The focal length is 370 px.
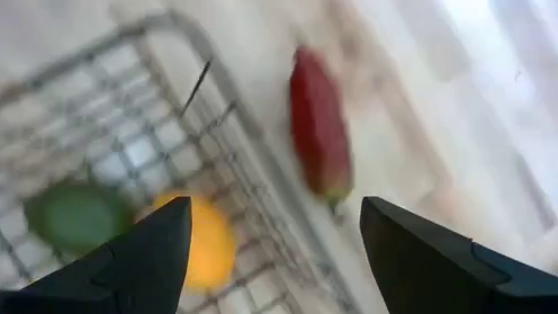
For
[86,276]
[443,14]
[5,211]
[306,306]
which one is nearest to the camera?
[86,276]

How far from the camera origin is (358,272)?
33.4 cm

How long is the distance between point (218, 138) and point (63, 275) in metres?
0.25

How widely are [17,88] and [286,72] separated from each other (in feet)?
0.71

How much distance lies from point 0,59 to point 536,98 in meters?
0.48

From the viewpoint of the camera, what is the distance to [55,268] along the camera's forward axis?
0.28 metres

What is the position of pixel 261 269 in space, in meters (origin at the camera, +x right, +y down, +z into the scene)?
(-0.015, 0.096, 0.312)

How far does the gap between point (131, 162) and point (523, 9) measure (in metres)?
0.39

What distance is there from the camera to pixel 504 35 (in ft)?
1.19

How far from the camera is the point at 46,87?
27.3cm

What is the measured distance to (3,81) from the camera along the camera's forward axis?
0.873ft

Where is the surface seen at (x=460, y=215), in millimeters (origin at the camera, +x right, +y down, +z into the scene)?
(169, 55, 355)

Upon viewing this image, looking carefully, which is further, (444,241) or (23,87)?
(23,87)

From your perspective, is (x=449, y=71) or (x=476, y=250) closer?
(x=476, y=250)

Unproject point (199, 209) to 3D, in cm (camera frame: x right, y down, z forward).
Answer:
(-5.7, 3.7, 25.6)

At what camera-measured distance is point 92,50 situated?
280 millimetres

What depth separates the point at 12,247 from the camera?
26.9cm

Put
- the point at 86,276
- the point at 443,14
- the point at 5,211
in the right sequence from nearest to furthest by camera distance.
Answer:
1. the point at 86,276
2. the point at 5,211
3. the point at 443,14

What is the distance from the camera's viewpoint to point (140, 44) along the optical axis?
0.946ft

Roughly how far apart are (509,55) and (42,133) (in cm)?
42.4

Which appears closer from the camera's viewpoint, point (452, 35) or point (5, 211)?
point (5, 211)

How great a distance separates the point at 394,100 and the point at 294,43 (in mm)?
105

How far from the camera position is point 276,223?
316mm
